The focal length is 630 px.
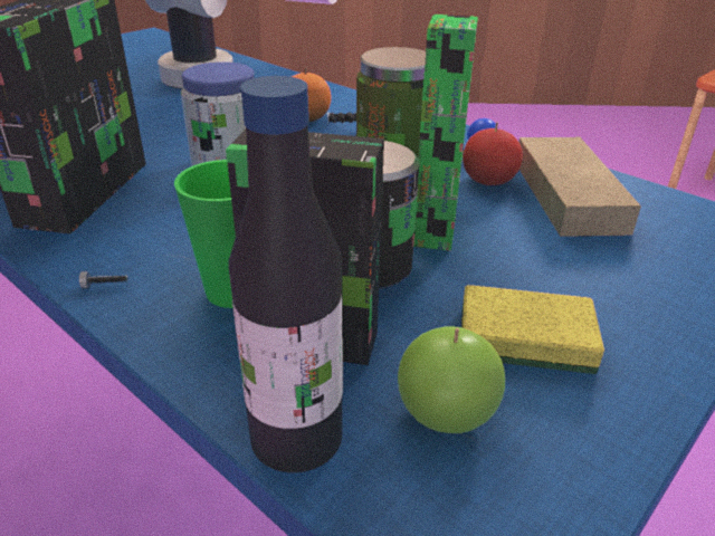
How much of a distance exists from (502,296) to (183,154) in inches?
18.09

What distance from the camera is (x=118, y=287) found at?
548 mm

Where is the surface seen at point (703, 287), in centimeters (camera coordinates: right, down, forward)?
(30.4, 1.7, 55.7)

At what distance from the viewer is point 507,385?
0.454m

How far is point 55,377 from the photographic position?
1.490m

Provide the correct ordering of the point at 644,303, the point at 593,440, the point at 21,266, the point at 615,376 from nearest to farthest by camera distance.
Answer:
the point at 593,440, the point at 615,376, the point at 644,303, the point at 21,266

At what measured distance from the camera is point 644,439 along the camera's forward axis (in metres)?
0.414

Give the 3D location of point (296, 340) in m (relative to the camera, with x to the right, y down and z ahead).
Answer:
(-0.032, 0.038, 0.330)

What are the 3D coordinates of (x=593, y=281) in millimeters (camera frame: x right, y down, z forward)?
(210, 12, 562)

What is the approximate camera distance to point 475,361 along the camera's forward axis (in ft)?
1.266

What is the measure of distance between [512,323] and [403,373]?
4.59 inches

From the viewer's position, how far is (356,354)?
464mm

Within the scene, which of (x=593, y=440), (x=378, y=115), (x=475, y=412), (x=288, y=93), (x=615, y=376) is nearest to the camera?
(x=288, y=93)

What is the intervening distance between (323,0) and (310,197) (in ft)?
2.763

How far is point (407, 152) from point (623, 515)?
307 millimetres

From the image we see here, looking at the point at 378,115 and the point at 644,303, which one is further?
the point at 378,115

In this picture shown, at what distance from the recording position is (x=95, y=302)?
530 millimetres

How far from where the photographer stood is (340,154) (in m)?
0.386

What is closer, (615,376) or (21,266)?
(615,376)

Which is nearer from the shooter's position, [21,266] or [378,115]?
[21,266]

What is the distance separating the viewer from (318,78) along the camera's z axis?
2.775 ft

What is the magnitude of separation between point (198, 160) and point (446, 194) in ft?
0.986

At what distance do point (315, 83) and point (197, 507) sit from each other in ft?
2.728
